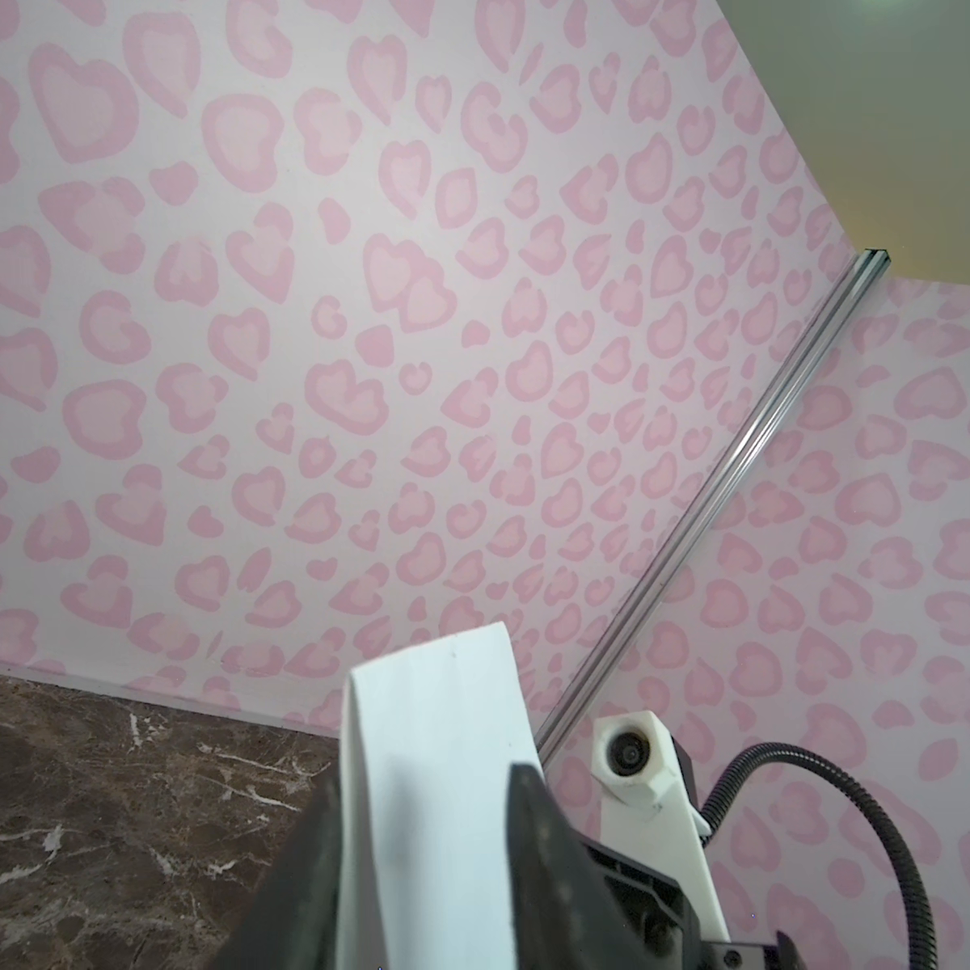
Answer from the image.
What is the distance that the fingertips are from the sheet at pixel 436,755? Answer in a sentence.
The sheet at pixel 436,755 sits 13 millimeters from the gripper's fingertips.
